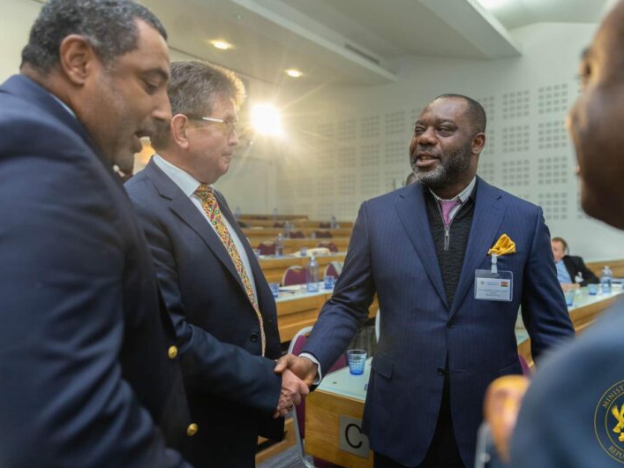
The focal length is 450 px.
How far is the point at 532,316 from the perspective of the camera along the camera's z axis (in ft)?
4.86

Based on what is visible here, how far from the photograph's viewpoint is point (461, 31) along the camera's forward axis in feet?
27.2

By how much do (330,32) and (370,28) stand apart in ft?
2.73

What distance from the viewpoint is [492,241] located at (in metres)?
1.48

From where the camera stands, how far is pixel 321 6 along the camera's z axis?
8.51 metres

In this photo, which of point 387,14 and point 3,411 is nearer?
point 3,411

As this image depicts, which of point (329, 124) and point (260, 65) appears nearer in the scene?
point (260, 65)

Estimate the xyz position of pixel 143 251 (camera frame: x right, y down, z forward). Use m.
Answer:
(-0.31, 0.03, 0.83)

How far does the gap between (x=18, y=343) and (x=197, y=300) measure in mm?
719

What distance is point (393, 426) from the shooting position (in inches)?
56.6

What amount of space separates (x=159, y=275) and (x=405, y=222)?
828 mm

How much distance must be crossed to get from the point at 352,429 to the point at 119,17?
1614 millimetres

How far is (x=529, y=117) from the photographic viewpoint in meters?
9.27

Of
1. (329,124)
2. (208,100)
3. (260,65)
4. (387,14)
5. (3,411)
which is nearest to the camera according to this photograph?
(3,411)

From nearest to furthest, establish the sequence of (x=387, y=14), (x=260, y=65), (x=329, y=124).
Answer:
(x=387, y=14) → (x=260, y=65) → (x=329, y=124)

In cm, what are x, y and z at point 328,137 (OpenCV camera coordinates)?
(48, -271, 1265)

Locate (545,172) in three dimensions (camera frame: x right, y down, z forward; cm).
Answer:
(479, -126, 909)

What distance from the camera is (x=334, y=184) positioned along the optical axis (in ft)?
41.4

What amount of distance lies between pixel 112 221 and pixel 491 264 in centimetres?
115

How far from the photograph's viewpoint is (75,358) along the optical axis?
0.65m

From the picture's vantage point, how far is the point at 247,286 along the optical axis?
148 cm

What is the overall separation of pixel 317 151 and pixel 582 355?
12800 millimetres

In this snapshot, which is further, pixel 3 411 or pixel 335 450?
pixel 335 450
